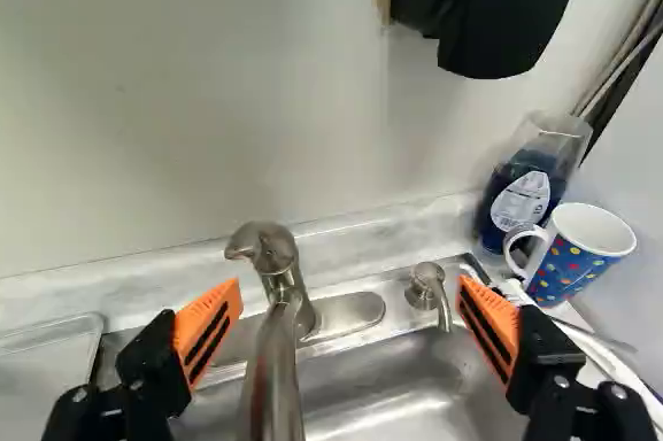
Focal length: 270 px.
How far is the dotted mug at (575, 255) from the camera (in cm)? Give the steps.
True size ≈ 9.2 cm
Endpoints: (549, 219), (593, 280)
Apparent size = √((593 - 549)² + (280 - 219)²) = 75 px
Depth = focal length × true size / apparent size = 270 × 9.2 / 75 = 33.1 cm
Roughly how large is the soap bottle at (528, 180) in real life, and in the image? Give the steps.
True size ≈ 21.3 cm
Endpoints: (492, 253), (561, 116)
Apparent size = √((561 - 492)² + (253 - 116)²) = 153 px
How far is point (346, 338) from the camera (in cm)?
38.0
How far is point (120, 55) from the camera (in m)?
0.219
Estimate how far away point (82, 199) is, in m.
0.292
